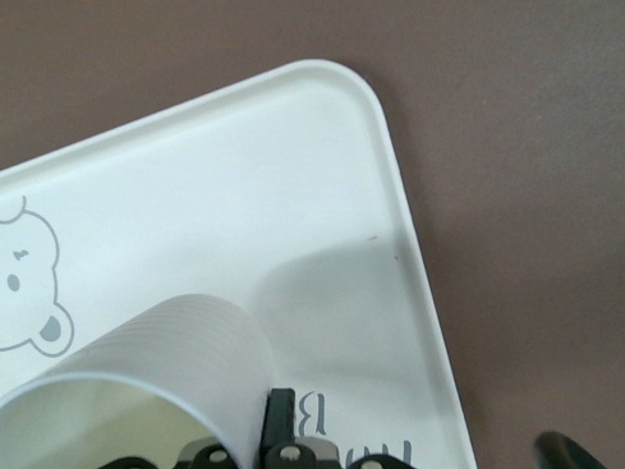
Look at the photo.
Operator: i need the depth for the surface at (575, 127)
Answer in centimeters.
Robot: 20.5cm
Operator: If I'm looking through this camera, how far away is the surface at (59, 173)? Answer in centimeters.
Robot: 26.2cm
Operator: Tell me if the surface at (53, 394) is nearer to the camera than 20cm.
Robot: yes
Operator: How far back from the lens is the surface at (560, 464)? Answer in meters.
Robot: 0.166m
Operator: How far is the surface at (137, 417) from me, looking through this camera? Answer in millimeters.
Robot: 172mm
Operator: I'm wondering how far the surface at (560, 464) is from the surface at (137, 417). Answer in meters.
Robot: 0.145m
